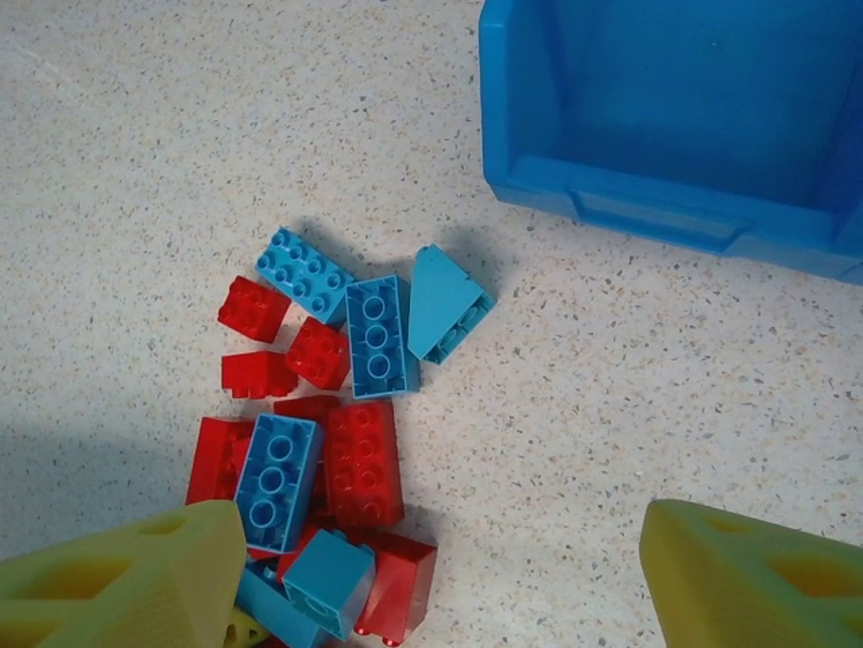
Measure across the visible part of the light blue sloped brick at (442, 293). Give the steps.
Actual size ≈ 4.1 cm
Opposite edges: (409, 330), (464, 270)
Size in the image = sqrt((464 - 409)^2 + (330 - 270)^2) = 81 px
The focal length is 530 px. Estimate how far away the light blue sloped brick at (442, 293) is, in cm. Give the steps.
Depth = focal length * actual size / size in the image = 530 * 4.1 / 81 = 26.8 cm
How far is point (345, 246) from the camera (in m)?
0.326
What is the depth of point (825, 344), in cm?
23.6
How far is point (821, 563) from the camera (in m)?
0.069
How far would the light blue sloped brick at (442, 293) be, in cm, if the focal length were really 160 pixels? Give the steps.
Depth = focal length * actual size / size in the image = 160 * 4.1 / 81 = 8.1 cm
